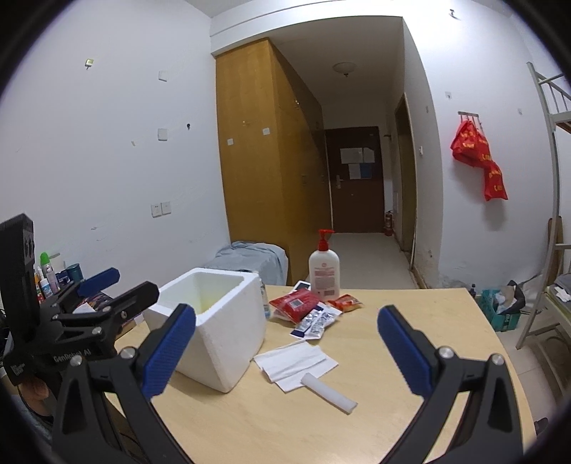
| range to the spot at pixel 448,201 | 125 cm |
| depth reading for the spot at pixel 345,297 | 56 cm |
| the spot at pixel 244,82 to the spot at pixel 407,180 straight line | 235 cm |
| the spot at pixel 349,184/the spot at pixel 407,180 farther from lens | the spot at pixel 349,184 |
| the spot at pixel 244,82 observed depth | 159 cm |
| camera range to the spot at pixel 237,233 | 206 cm |
